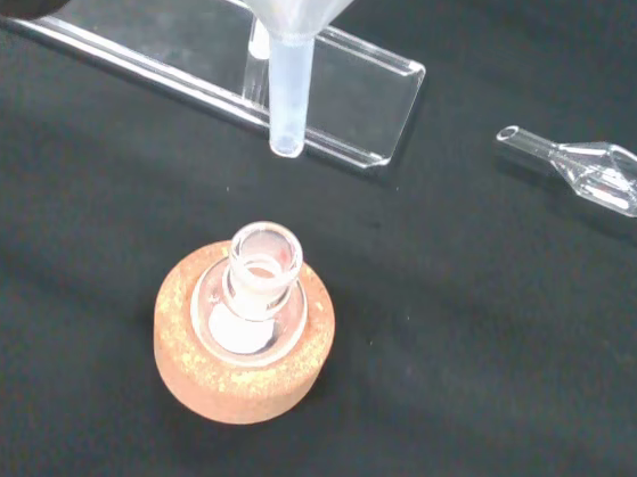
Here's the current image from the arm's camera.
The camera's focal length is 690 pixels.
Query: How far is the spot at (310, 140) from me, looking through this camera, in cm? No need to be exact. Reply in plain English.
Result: 41 cm.
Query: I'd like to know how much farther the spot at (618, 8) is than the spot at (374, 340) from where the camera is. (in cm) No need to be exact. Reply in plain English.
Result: The spot at (618, 8) is 22 cm farther back.
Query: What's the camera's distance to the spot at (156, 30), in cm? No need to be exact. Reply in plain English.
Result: Estimated at 43 cm.
